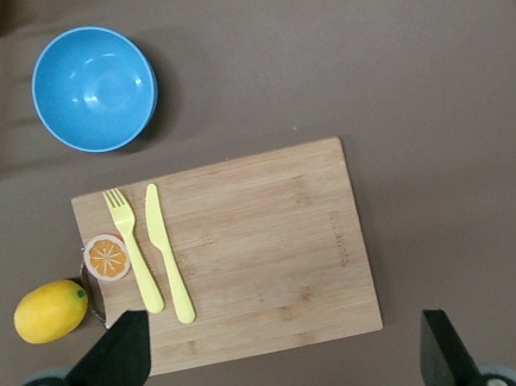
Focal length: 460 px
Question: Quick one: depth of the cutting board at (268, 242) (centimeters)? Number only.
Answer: 54.3

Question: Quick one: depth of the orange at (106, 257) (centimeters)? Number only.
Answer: 54.9

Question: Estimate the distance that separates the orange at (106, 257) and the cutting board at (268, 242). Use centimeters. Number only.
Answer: 19.6

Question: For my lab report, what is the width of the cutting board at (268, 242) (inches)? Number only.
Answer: 9.9

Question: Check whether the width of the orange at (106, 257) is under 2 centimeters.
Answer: no

